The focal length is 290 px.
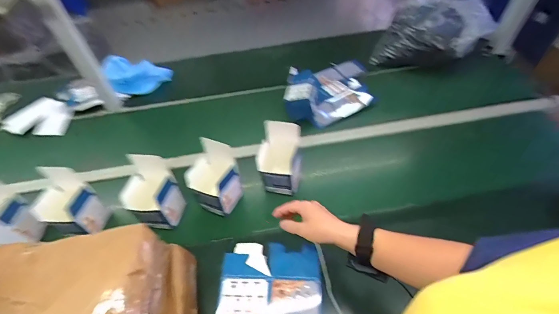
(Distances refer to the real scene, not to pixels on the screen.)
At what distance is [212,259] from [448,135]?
29.68 inches

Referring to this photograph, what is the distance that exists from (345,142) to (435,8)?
623mm

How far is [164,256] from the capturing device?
1.701ft

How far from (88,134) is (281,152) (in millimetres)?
713

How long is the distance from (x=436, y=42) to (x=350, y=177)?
53.1cm

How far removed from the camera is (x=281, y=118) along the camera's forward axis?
0.990m

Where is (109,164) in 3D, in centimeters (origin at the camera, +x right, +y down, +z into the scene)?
(-62.8, 2.7, 107.0)

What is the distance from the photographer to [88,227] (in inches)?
27.14

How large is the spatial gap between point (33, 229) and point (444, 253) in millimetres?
858

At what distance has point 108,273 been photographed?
1.440 feet

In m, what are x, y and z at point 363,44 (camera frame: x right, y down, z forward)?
(0.370, -0.495, 1.280)

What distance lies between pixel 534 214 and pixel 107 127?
4.124ft

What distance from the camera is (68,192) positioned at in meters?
0.694

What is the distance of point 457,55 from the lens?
0.997 meters

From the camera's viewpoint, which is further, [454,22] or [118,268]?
[454,22]

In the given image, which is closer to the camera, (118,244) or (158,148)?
(118,244)

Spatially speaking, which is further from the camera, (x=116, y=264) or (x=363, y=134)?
(x=363, y=134)

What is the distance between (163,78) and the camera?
1043 mm

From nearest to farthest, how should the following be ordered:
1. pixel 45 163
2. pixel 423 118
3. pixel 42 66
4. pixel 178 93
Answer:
1. pixel 423 118
2. pixel 45 163
3. pixel 178 93
4. pixel 42 66

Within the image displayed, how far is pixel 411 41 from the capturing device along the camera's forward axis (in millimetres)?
966

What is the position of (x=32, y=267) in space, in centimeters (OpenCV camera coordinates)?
(-37.8, 16.9, 44.5)

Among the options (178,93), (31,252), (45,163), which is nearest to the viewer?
(31,252)

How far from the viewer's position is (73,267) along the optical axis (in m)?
0.446
